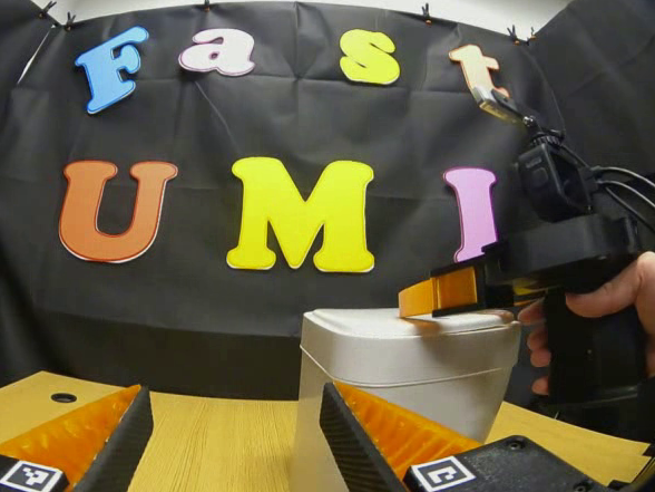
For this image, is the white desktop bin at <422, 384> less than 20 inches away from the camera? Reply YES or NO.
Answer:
YES
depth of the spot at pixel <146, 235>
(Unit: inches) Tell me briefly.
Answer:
28.4 inches.
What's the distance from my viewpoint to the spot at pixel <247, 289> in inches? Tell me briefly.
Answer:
Roughly 29.4 inches from the viewpoint.
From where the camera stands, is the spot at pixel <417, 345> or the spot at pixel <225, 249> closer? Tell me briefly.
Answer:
That would be the spot at pixel <417, 345>.
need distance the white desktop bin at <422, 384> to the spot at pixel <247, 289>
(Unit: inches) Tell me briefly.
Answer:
Roughly 21.9 inches in a straight line.
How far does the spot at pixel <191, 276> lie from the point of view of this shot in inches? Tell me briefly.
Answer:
28.5 inches.
